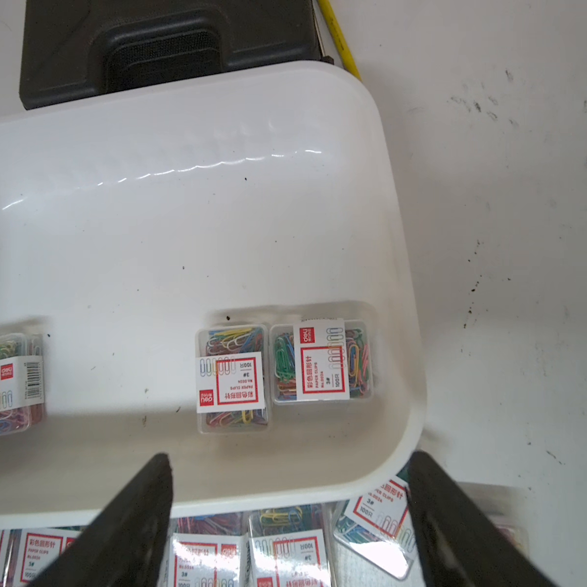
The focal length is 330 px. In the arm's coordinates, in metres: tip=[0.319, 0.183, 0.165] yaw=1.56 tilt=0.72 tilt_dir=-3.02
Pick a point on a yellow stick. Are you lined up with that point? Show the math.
Yellow stick: at (337, 35)
Spot straight below the gripper: (309, 417)
Error right in the picture ≈ 0.029 m
Error up in the picture ≈ 0.304 m
Picture right, in the arm's axes = (cos(yaw), sin(yaw)) = (cos(1.56), sin(1.56)) = (0.011, 1.000)
Picture up, in the arm's axes = (-sin(yaw), cos(yaw)) = (-1.000, 0.011)
Move = error right × picture right + error up × picture up = 0.029 × (0.011, 1.000) + 0.304 × (-1.000, 0.011) = (-0.304, 0.032) m
New position = tip + move = (0.319, 0.183) + (-0.304, 0.032) = (0.015, 0.215) m
Length of the move = √((-0.304)² + 0.032²) = 0.306 m
Lined up (within 0.02 m)? 0.306 ≥ 0.02, so no
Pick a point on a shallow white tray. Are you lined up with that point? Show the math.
Shallow white tray: at (113, 229)
Spot straight below the gripper: (309, 417)
Error right in the picture ≈ -0.169 m
Error up in the picture ≈ 0.140 m
Picture right, in the arm's axes = (cos(yaw), sin(yaw)) = (cos(1.56), sin(1.56)) = (0.011, 1.000)
Picture up, in the arm's axes = (-sin(yaw), cos(yaw)) = (-1.000, 0.011)
Move = error right × picture right + error up × picture up = -0.169 × (0.011, 1.000) + 0.140 × (-1.000, 0.011) = (-0.142, -0.167) m
New position = tip + move = (0.319, 0.183) + (-0.142, -0.167) = (0.177, 0.016) m
Length of the move = √((-0.142)² + (-0.167)²) = 0.219 m
Lined up (within 0.02 m)? 0.219 ≥ 0.02, so no
